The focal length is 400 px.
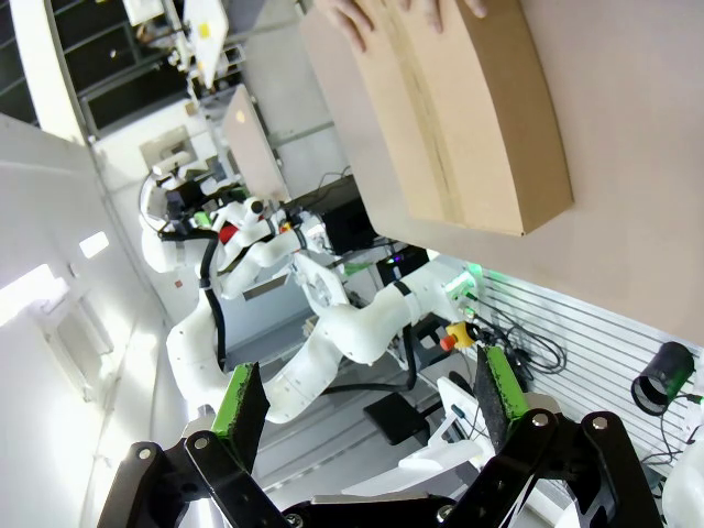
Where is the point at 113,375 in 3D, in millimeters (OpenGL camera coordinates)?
(-2057, -887, -2964)

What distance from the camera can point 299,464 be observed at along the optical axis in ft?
12.057

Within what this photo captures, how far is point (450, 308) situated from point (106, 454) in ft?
8.330

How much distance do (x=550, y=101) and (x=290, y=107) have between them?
3.601 meters

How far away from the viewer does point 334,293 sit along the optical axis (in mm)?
2097

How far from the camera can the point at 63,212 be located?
10.480 feet

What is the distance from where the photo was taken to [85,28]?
3.702m

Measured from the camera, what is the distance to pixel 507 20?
1.169ft

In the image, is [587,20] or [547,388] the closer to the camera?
[587,20]

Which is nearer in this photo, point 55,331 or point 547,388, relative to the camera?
point 547,388

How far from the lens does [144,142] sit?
4.735m

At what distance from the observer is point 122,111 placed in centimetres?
440.5

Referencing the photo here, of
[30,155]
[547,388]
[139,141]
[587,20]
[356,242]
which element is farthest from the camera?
[139,141]

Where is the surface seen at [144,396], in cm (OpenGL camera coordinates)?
(-200.1, -119.1, -339.0)

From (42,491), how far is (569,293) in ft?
7.599

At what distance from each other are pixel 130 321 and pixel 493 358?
462.2cm

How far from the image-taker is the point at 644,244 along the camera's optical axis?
37.8 centimetres

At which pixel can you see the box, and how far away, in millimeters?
(462, 109), 409 millimeters
